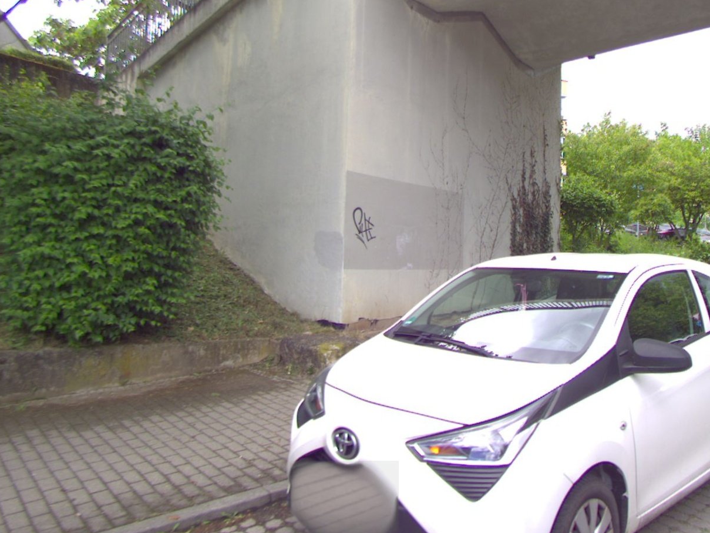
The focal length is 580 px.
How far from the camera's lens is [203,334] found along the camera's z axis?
21.8ft

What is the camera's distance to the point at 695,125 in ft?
58.0

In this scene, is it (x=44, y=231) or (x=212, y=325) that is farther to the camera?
(x=212, y=325)

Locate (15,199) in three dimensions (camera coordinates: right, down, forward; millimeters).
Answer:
(-3022, -586, 5405)

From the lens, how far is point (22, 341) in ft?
18.3

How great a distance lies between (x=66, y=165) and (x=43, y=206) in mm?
430

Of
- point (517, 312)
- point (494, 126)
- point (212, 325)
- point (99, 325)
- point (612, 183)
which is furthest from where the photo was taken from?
point (612, 183)

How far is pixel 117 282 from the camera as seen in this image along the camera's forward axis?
5697 mm

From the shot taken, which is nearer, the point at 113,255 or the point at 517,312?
the point at 517,312

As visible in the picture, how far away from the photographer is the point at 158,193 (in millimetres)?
5691

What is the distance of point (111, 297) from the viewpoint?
5725mm

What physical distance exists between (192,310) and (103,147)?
2.34 meters

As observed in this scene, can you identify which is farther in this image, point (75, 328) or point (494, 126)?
point (494, 126)

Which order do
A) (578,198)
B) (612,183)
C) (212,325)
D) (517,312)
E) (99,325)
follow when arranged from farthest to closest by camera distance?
1. (612,183)
2. (578,198)
3. (212,325)
4. (99,325)
5. (517,312)

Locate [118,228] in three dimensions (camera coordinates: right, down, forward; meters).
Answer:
(-2.21, -0.35, 5.62)

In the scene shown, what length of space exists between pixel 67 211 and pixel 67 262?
449 millimetres

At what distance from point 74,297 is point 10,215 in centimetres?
93

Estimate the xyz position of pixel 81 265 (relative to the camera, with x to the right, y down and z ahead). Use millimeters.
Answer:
(-2410, -17, 5346)

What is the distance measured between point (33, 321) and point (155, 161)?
181 centimetres

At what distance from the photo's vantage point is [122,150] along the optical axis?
5.68 metres

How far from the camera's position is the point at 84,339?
5853 millimetres

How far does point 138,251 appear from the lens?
5725mm

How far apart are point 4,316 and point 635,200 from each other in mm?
13874
